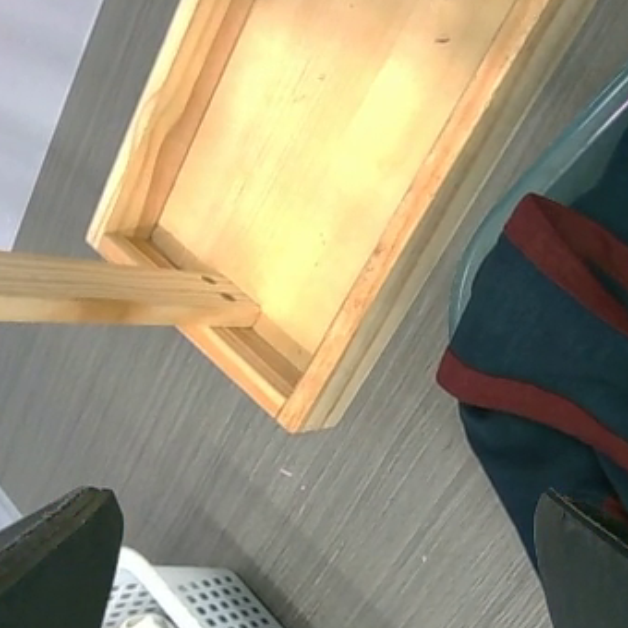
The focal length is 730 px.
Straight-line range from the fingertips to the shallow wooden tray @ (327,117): 39 cm.
